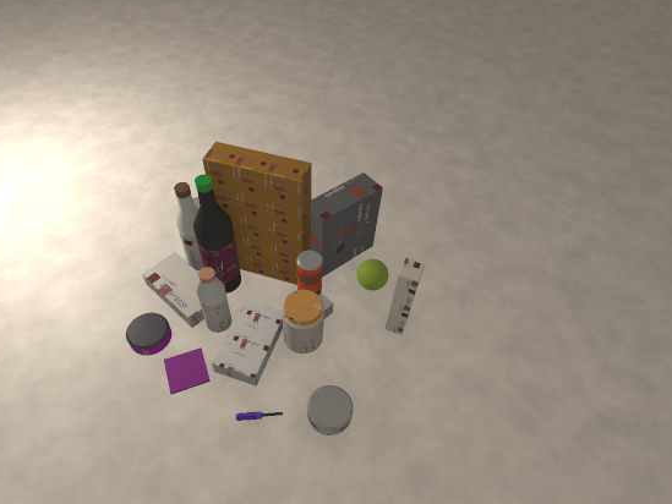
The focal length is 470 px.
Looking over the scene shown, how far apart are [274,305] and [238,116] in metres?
0.727

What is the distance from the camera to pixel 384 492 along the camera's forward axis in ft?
2.629

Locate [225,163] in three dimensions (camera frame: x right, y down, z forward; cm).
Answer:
(-20.2, -16.2, 85.5)

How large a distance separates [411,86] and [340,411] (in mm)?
1199

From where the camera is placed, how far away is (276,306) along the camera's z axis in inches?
40.66

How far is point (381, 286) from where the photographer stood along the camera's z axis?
1.048m

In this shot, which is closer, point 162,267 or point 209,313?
point 209,313

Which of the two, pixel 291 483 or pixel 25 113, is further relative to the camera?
pixel 25 113

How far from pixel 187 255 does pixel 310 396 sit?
42.9 centimetres

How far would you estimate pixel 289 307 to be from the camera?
0.887 m

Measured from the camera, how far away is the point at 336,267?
1104mm

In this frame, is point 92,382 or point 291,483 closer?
point 291,483

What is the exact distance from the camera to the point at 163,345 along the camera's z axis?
93.8cm

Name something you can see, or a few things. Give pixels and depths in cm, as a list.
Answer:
- box (404, 295): 90.2 cm
- tile (186, 371): 91.6 cm

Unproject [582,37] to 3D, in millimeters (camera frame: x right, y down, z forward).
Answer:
(980, -857, 1940)

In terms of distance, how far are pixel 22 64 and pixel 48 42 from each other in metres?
0.165

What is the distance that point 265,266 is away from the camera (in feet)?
3.459

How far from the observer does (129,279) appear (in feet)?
3.469
